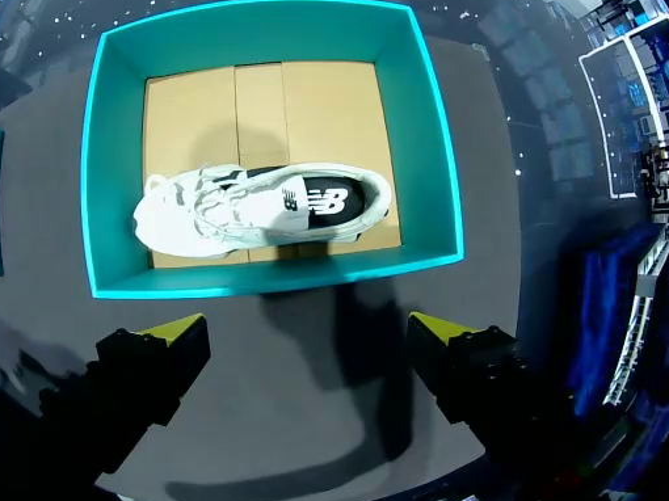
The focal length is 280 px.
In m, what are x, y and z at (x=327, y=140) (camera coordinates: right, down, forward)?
(-0.008, -0.148, 0.357)

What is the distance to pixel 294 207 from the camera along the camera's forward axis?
25.7 centimetres

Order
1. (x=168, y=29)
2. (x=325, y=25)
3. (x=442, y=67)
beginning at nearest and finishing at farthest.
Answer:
(x=168, y=29) < (x=325, y=25) < (x=442, y=67)

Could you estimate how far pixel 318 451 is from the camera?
40.7 centimetres

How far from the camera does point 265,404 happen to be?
378 mm

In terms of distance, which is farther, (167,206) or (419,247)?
(419,247)

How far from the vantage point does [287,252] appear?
0.358 meters

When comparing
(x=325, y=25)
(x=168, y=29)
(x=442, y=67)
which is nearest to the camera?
(x=168, y=29)

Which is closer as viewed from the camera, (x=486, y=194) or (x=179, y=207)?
(x=179, y=207)

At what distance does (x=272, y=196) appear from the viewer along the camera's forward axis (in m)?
0.258

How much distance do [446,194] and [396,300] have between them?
0.627ft

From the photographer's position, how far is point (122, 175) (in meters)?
0.253

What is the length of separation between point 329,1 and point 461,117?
0.299m

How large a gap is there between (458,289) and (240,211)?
357 millimetres

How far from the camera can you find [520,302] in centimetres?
47.1

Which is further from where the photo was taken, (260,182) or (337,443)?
(337,443)

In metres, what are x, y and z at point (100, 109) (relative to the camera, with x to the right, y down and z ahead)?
(-0.246, -0.143, 0.187)

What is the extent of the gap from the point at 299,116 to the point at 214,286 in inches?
9.96

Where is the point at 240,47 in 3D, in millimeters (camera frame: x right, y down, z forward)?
(-116, -259, 273)

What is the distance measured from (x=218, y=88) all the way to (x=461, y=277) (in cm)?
47.1

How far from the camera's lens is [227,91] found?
12.53 inches

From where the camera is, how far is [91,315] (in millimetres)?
308

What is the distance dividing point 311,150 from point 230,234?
17.2 centimetres
